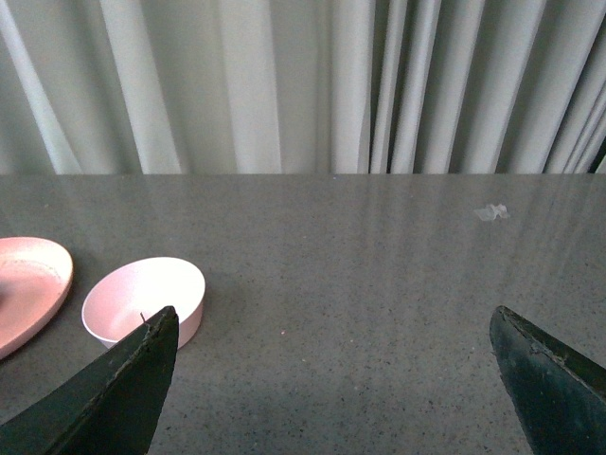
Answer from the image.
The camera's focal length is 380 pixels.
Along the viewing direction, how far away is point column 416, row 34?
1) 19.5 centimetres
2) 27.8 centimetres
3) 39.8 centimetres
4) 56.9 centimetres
4) 56.9 centimetres
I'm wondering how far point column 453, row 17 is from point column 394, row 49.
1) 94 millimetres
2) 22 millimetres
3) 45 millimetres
1) 94 millimetres
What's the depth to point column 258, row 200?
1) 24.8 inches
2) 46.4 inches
1) 24.8 inches
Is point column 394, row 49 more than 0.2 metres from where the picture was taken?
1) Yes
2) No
1) Yes
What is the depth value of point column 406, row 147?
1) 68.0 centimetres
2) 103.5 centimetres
1) 68.0 centimetres
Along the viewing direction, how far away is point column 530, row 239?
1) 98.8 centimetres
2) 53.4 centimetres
2) 53.4 centimetres
